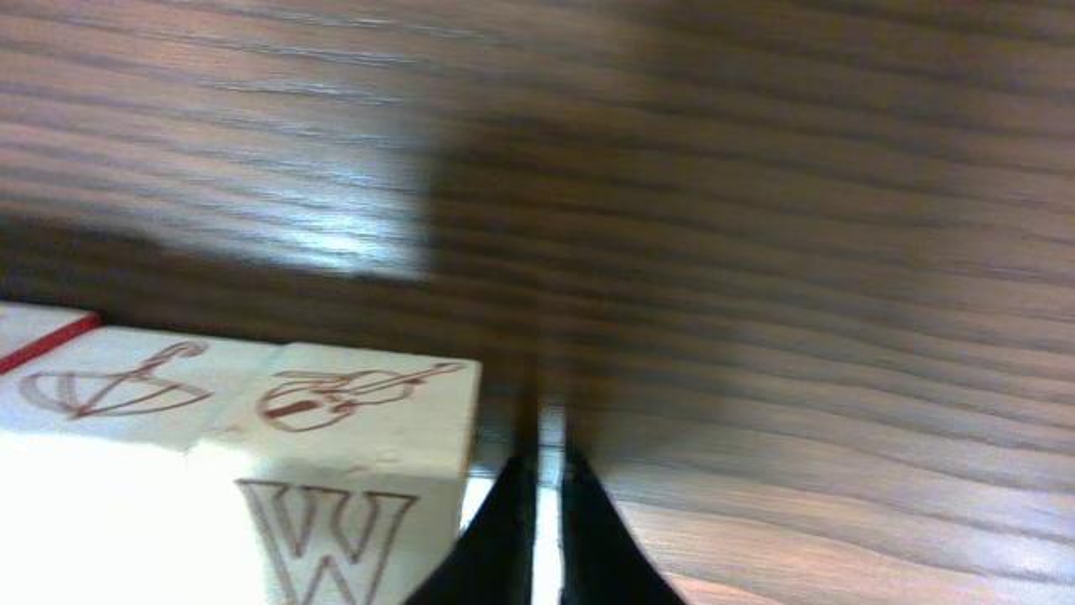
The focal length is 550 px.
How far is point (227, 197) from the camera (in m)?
0.08
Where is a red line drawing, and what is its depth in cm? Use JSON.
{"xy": [314, 400], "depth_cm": 7.9}
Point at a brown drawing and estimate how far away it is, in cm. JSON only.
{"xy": [323, 552], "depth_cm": 7.4}
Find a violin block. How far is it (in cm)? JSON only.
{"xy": [330, 454], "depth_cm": 7.1}
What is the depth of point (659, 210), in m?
0.08
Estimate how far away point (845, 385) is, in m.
0.09
